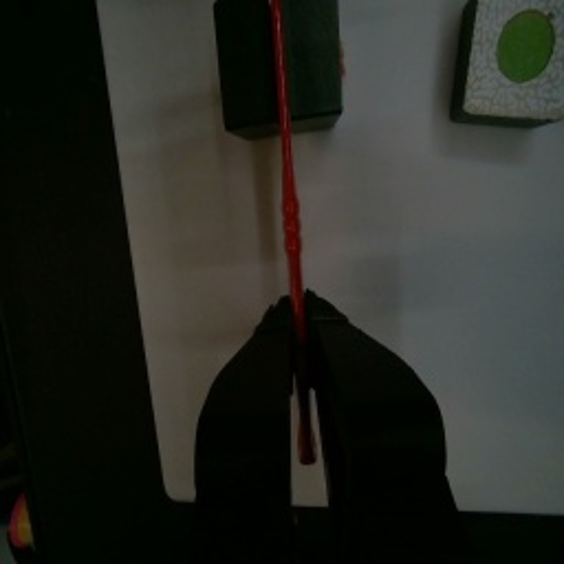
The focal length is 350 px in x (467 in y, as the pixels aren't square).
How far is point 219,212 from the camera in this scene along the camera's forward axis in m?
0.175

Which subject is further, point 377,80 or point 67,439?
point 67,439

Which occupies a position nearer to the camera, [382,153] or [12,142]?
[382,153]

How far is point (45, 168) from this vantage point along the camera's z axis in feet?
0.609

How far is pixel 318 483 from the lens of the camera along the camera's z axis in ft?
0.630

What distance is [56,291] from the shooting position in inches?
7.79

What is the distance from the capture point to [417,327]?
0.554 ft

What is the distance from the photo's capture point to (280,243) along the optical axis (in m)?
0.172

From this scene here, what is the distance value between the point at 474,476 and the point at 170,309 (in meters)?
0.174

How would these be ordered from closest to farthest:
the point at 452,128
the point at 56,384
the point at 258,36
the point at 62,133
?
the point at 258,36, the point at 452,128, the point at 62,133, the point at 56,384

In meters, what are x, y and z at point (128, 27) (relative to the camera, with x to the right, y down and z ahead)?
(-0.076, -0.093, 0.166)

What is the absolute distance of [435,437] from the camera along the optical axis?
7.2cm

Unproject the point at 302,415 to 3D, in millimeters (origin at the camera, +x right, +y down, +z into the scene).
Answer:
(6, 33, 114)

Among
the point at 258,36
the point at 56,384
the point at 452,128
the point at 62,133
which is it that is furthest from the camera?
the point at 56,384

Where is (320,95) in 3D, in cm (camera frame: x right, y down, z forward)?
(1.3, -4.9, 12.0)

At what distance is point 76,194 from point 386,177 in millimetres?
163

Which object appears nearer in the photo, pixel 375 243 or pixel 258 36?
pixel 258 36

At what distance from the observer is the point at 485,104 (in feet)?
0.418

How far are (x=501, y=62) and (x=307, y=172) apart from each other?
82 mm

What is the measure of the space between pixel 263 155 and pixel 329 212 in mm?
38

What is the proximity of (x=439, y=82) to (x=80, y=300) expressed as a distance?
8.05 inches

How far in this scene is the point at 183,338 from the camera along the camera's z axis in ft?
0.623

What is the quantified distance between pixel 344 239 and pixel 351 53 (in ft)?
0.204
